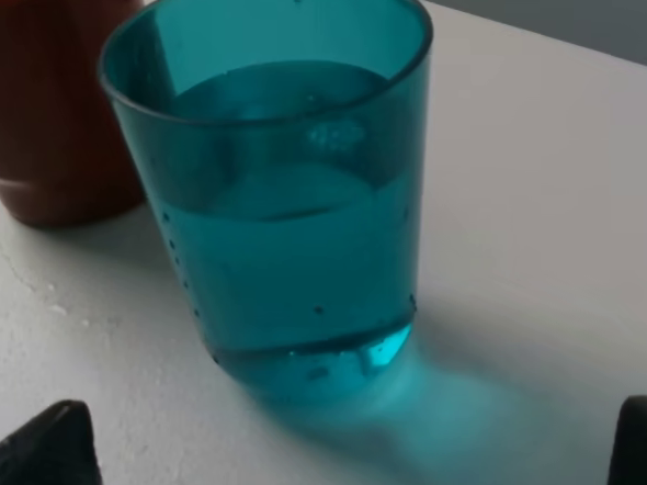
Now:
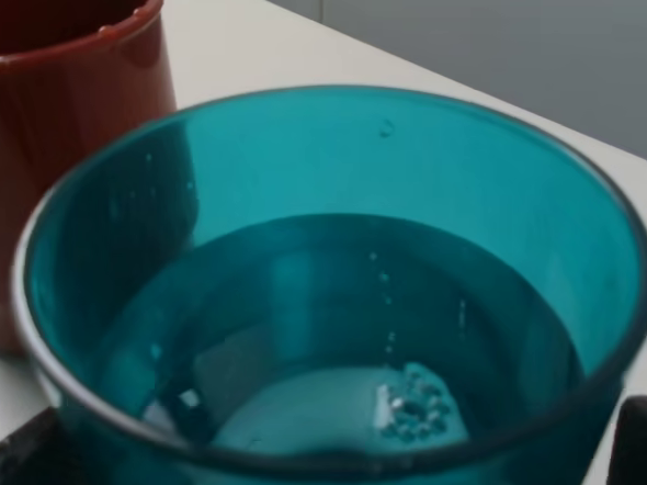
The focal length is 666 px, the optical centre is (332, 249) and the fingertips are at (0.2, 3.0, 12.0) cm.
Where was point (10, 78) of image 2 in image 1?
[25, 1]
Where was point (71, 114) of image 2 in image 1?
[72, 28]
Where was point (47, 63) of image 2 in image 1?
out of view
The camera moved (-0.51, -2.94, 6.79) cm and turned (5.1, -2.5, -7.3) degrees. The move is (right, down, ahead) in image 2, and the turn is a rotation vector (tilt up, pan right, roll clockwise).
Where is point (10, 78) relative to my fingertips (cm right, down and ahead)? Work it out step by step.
Match in image 1: (25, 1)
Lens distortion: small
Without the rotation = (25, 1) rotated by (-5.1, 2.5, 7.3) degrees = (97, 37)
Disparity in x = 97 - 10 = 87 px
Pixels from centre = 97 - 332 = -235 px
Depth = (focal length * move right - pixels from centre * move ahead) / disparity = (666 * (-0.51) - (-235) * 6.79) / 87 = (-339.66 - (-1595.65)) / 87 = 1255.99 / 87 = 14.4 cm
Right of the camera = (x - centre x) * depth / focal length = (10 - 332) * 14.4 / 666 = -7.0 cm
Down from the camera = (y - centre y) * depth / focal length = (78 - 249) * 14.4 / 666 = -3.7 cm
From the fingertips = (right, down, depth) - fingertips = (-7.0, -3.7, 14.4) - (0.2, 3.0, 12.0) = (-7.2, -6.7, 2.4) cm
If I closed now, would that point be between the fingertips? no
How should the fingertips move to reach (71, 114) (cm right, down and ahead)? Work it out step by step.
Match in image 1: (72, 28)
Lens distortion: small
Without the rotation = (72, 28) rotated by (-5.1, 2.5, 7.3) degrees = (136, 67)
Disparity in x = 136 - 71 = 65 px
Pixels from centre = 136 - 332 = -196 px
Depth = (focal length * move right - pixels from centre * move ahead) / disparity = (666 * (-0.51) - (-196) * 6.79) / 65 = (-339.66 - (-1330.84)) / 65 = 991.18 / 65 = 15.2 cm
Right of the camera = (x - centre x) * depth / focal length = (71 - 332) * 15.2 / 666 = -6.0 cm
Down from the camera = (y - centre y) * depth / focal length = (114 - 249) * 15.2 / 666 = -3.1 cm
From the fingertips = (right, down, depth) - fingertips = (-6.0, -3.1, 15.2) - (0.2, 3.0, 12.0) = (-6.2, -6.1, 3.2) cm
If I closed now, would that point be between the fingertips? no
